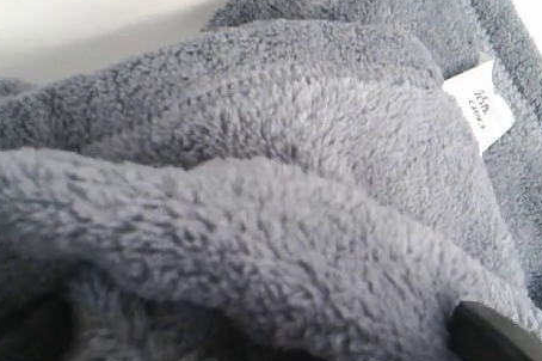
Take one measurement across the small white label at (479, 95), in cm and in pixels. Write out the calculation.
Real size ≈ 2.7 cm
Opposite edges: (465, 71), (502, 134)
Size in the image = sqrt((502 - 465)^2 + (134 - 71)^2) = 73 px
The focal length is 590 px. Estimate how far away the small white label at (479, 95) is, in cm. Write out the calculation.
Distance = focal length * real size / size in the image = 590 * 2.7 / 73 = 21.8 cm
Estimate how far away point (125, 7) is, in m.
0.185
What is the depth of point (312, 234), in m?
0.098
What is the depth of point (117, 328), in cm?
9.5
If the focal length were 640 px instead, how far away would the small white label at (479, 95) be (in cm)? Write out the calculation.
Distance = focal length * real size / size in the image = 640 * 2.7 / 73 = 23.7 cm
